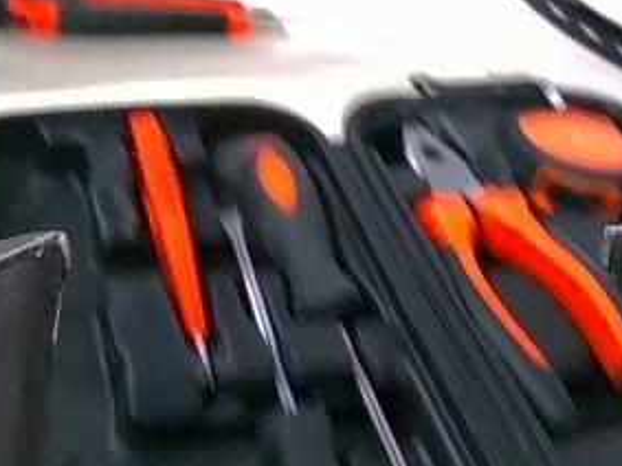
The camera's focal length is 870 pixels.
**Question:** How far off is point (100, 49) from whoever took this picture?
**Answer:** ~41.5 cm

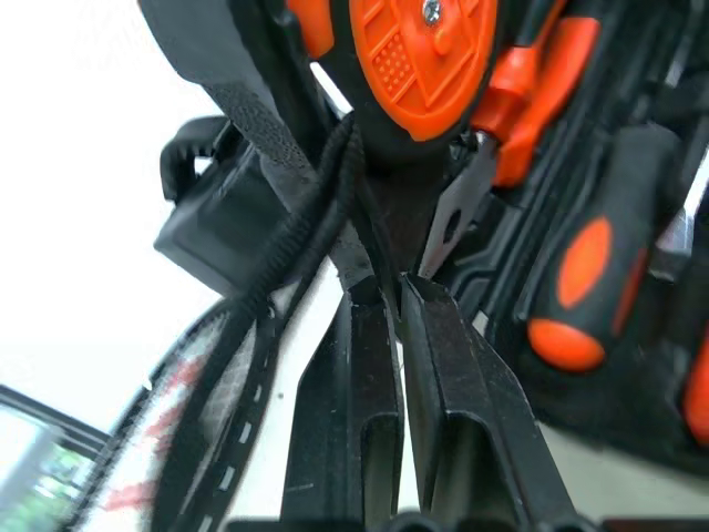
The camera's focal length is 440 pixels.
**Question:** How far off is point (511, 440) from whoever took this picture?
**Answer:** ~5.7 cm

